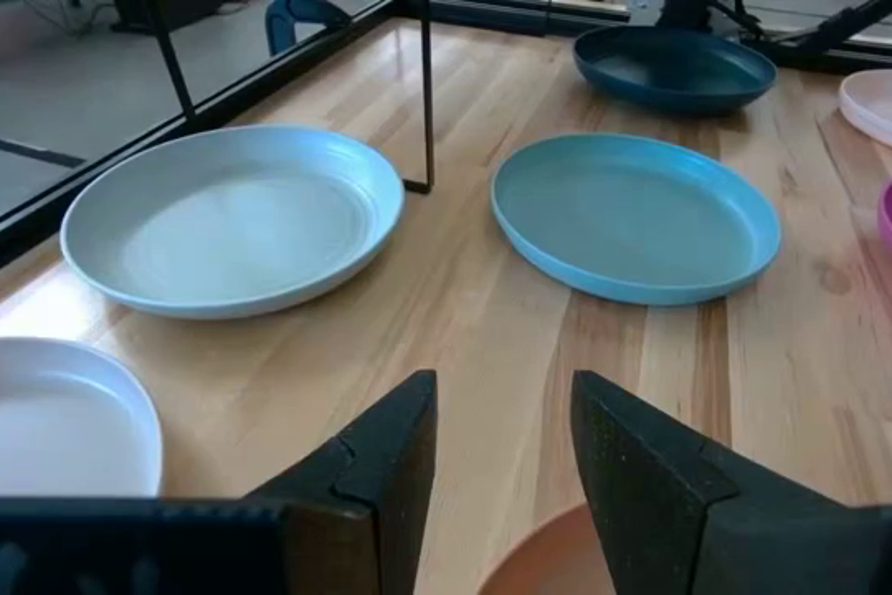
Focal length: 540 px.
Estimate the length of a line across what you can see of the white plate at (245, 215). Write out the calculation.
Actual size: about 18.7 cm
Edges: (63, 247), (402, 198)
Apparent size = sqrt((402 - 63)^2 + (247 - 198)^2) = 343 px
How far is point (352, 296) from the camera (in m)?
0.30
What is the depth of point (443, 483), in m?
0.22
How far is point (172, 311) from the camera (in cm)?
25.9
